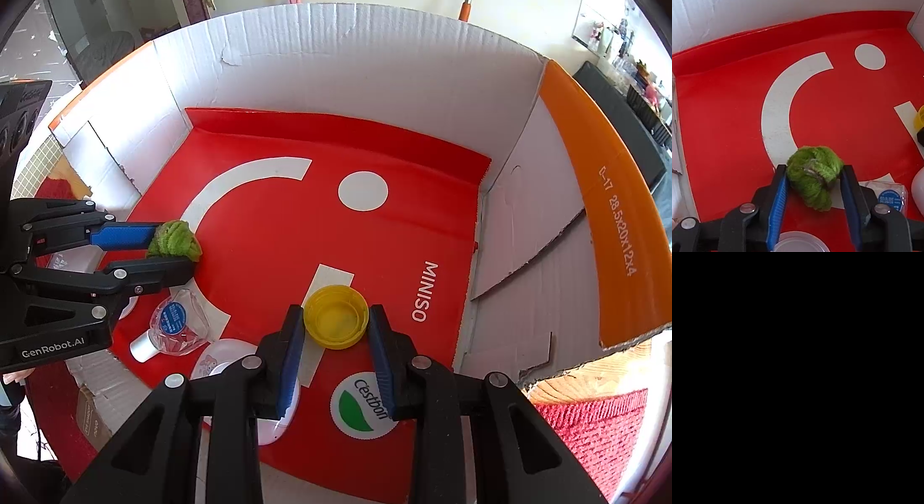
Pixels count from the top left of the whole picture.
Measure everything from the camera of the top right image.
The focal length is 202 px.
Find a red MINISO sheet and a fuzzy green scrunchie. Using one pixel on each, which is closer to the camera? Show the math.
Red MINISO sheet: at (736, 122), depth ≈ 13.9 cm
Fuzzy green scrunchie: at (815, 177), depth ≈ 10.7 cm
Depths: 10.7 < 13.9
Closer: fuzzy green scrunchie
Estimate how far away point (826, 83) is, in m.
0.165
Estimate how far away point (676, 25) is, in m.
0.106
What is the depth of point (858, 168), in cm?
13.7
